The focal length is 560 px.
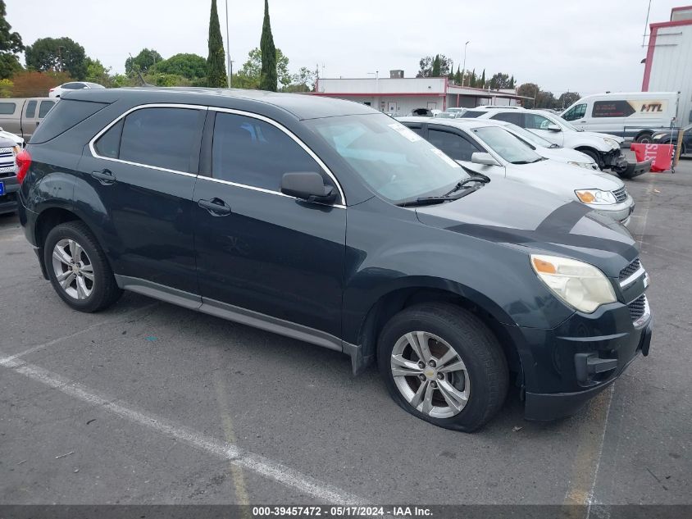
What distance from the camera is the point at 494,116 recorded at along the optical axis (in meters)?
15.5

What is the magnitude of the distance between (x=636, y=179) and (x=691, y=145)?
7.24 meters

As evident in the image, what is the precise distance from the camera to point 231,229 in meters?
3.67

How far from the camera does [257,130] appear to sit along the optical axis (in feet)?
12.2

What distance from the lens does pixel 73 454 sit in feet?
9.81

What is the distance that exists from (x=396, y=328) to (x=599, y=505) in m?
1.33

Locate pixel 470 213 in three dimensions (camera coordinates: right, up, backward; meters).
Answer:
(0.74, 0.27, -3.33)

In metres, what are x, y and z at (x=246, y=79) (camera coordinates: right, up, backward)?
(-10.53, 19.07, -59.48)

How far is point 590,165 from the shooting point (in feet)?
32.2

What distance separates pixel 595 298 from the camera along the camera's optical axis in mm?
2896

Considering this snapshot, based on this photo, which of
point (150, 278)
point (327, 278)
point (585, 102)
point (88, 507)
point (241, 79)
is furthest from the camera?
point (241, 79)

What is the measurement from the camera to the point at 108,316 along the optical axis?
481 centimetres

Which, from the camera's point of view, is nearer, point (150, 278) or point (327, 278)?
point (327, 278)

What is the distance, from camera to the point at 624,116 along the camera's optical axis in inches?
825

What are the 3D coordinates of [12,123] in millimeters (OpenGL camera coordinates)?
(-9980, 4075, -16851)

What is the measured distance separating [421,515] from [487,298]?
3.58 ft

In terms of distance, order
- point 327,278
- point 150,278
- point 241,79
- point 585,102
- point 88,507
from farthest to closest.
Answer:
point 241,79 > point 585,102 > point 150,278 > point 327,278 > point 88,507

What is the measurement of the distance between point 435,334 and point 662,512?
1325 mm

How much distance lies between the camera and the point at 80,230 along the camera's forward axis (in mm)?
4529

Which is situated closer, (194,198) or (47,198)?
(194,198)

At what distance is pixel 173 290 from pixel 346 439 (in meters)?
1.80

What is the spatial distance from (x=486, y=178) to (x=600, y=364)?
1911mm

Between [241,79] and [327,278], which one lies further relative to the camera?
[241,79]
